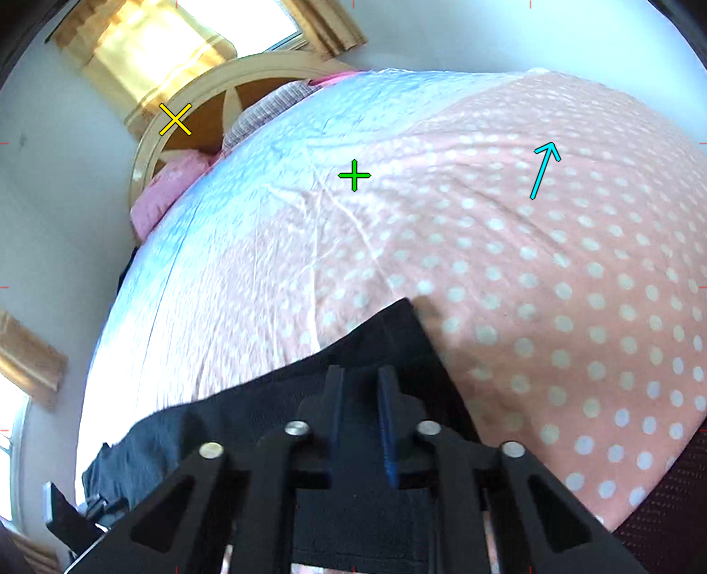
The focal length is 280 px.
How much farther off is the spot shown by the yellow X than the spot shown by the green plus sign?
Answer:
939 mm
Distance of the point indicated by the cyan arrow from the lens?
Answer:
178 mm
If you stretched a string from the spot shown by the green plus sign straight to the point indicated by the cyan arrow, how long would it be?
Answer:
230 mm
